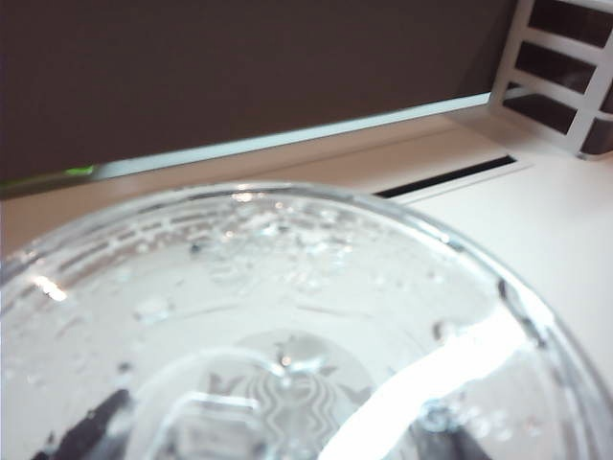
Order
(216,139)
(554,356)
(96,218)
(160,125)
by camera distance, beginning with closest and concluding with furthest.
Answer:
(554,356), (96,218), (160,125), (216,139)

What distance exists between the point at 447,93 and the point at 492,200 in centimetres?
19.8

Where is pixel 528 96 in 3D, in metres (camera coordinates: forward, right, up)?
(0.541, 0.264, 0.167)

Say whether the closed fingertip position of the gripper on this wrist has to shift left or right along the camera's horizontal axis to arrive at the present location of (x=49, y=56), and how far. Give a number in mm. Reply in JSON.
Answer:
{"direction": "left", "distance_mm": 190}

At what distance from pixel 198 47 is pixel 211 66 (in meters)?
0.020

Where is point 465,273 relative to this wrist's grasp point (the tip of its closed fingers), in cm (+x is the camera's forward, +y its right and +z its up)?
(24.0, 12.5, 0.5)

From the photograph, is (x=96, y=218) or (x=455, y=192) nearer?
(x=96, y=218)

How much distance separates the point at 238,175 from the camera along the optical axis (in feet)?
1.402

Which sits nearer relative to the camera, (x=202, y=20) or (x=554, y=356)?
(x=554, y=356)

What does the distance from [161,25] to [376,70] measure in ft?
0.767

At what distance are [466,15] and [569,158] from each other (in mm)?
201

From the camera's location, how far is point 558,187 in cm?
44.8

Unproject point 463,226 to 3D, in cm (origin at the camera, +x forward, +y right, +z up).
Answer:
(38.5, 13.1, 0.4)

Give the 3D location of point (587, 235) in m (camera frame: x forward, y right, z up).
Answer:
(0.386, 0.241, -0.004)

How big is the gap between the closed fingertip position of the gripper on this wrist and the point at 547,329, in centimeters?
26.4

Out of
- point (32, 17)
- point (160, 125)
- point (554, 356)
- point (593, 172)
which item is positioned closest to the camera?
point (554, 356)

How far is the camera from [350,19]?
1.411 ft

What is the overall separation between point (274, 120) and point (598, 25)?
1.142 feet

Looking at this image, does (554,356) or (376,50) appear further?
(376,50)

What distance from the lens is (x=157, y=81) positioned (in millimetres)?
377

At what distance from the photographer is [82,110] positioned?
36.2 centimetres

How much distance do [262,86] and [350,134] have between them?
0.130 metres

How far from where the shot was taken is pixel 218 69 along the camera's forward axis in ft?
1.300

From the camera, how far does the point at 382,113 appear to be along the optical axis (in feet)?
1.743

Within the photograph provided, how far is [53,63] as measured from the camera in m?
0.331

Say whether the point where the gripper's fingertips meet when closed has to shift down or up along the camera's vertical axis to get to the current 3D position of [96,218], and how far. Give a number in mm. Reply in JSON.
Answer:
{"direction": "up", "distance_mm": 48}

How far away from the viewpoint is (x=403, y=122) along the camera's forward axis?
1.819 ft
